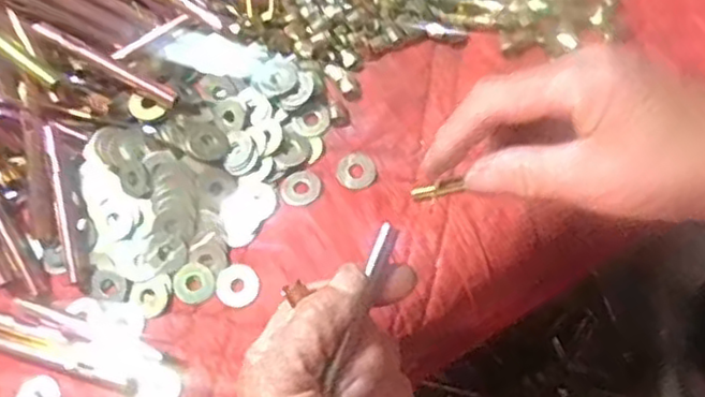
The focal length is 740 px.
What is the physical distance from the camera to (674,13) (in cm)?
42.7

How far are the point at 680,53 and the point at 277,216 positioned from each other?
245mm

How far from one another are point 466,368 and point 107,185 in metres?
0.450

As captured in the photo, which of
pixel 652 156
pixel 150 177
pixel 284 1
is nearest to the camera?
pixel 652 156

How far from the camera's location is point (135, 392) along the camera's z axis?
38.1 centimetres

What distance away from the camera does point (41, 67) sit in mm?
422

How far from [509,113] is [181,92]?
0.727ft

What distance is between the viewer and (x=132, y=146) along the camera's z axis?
42.3cm

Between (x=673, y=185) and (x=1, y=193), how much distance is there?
13.73 inches

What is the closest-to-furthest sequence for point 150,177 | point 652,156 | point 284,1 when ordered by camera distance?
point 652,156 < point 150,177 < point 284,1

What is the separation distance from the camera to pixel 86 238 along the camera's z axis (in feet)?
1.353

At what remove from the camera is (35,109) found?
0.424 meters

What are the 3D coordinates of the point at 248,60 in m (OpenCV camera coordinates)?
(-0.061, -0.081, 0.443)

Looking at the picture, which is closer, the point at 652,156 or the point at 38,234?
the point at 652,156

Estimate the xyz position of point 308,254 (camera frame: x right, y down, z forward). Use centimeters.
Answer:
(-2.3, 3.0, 39.8)

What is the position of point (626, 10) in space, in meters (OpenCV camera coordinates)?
(0.160, -0.110, 0.432)

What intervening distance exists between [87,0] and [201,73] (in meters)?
0.077

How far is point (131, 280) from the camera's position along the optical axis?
398mm

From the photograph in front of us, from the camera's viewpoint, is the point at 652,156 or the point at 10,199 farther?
the point at 10,199

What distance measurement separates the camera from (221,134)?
16.68 inches

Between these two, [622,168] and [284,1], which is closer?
[622,168]

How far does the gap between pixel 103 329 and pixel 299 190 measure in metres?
0.127

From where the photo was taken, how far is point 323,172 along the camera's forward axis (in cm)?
41.7
